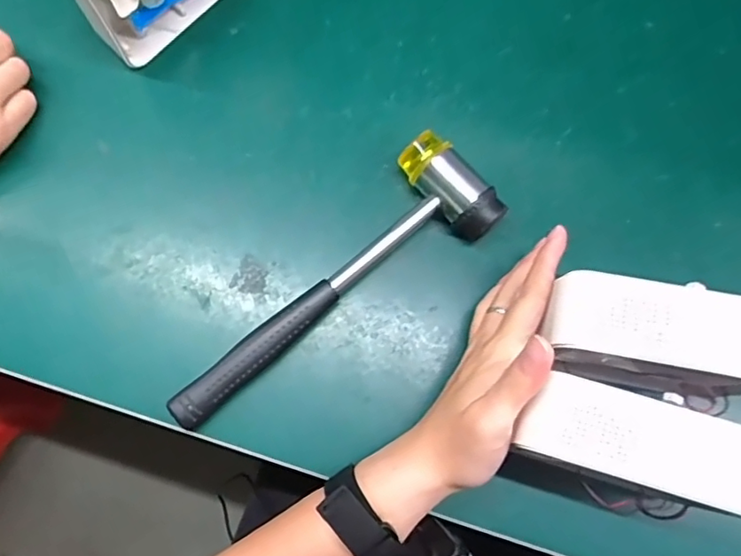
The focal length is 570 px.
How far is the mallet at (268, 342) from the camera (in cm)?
38.2
